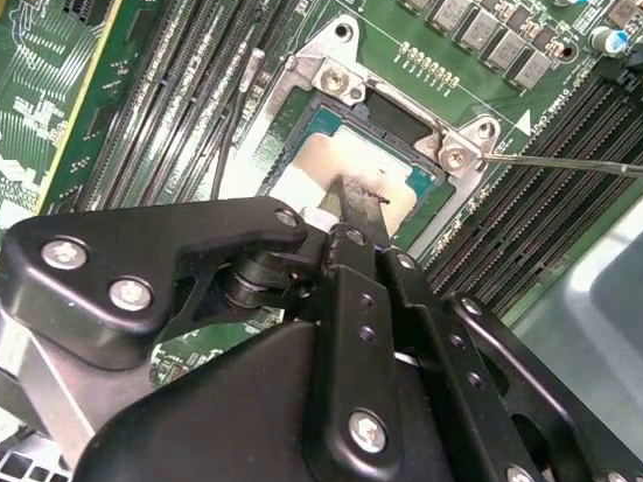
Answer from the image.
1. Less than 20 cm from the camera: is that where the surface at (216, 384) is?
yes
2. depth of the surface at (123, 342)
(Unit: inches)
Depth: 2.5 in.
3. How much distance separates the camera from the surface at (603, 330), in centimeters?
Close to 15.6 cm.
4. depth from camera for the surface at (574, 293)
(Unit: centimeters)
Roughly 17.3 cm from the viewpoint.
